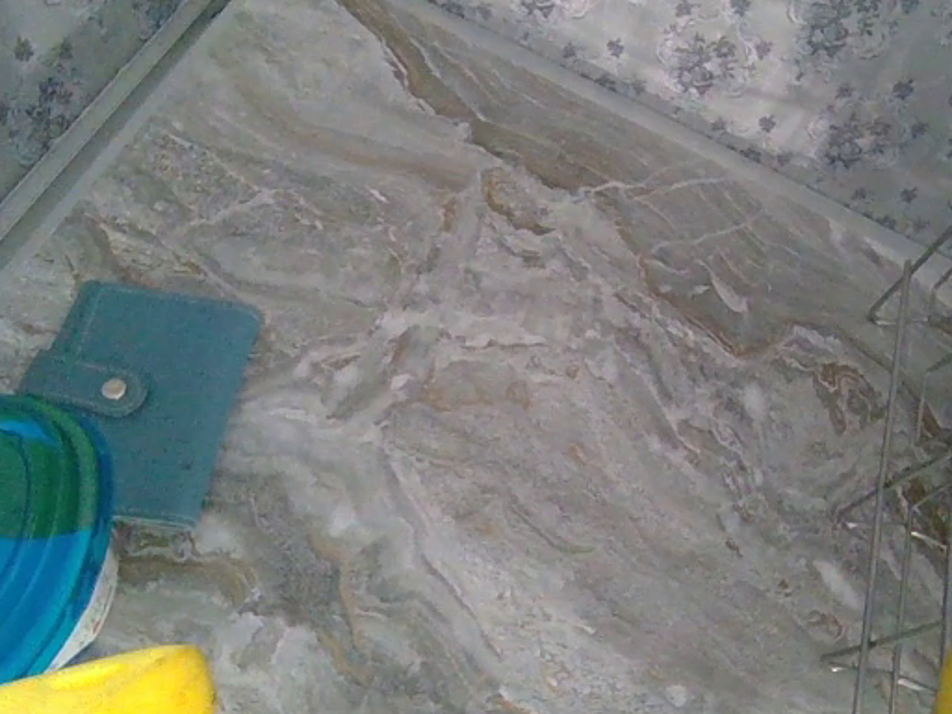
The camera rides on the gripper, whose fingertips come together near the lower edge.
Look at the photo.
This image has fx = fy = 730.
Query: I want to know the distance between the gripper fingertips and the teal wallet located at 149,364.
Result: about 293 millimetres
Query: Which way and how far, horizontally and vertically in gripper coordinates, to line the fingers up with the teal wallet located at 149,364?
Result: left 185 millimetres and down 45 millimetres
